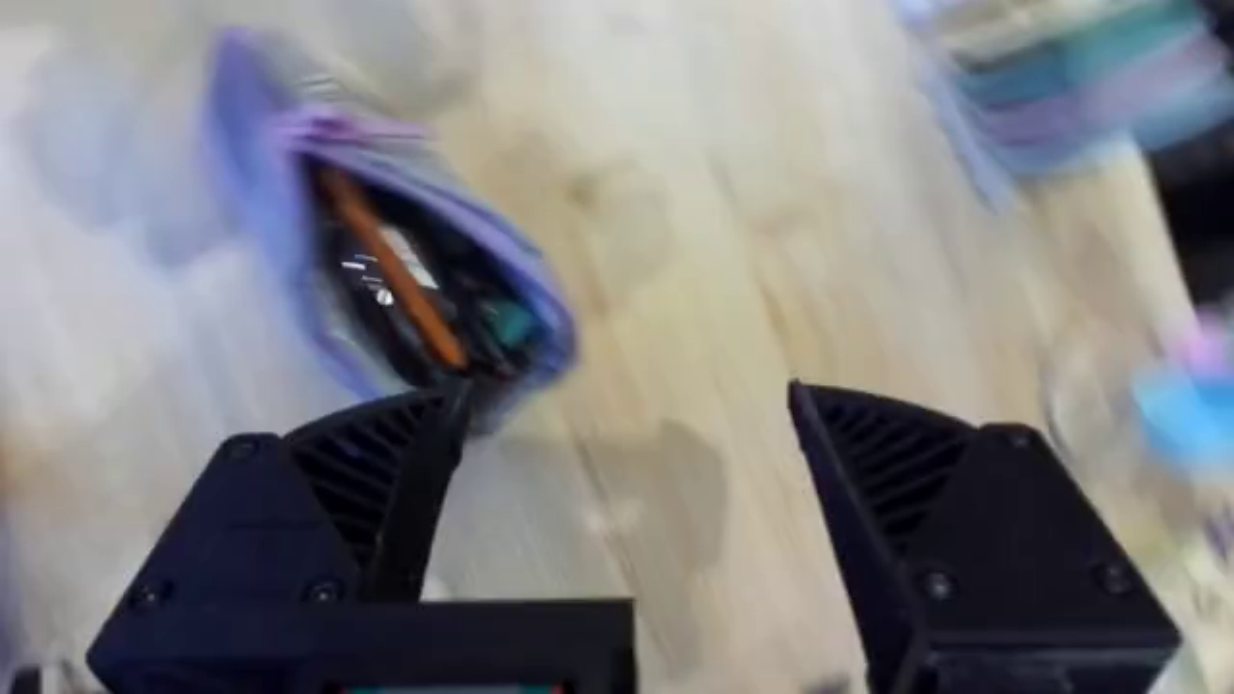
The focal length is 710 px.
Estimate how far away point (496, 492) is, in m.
0.383
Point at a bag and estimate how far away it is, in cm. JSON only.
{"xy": [297, 128], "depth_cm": 27.4}
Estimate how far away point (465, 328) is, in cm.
34.7
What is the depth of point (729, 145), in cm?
42.5
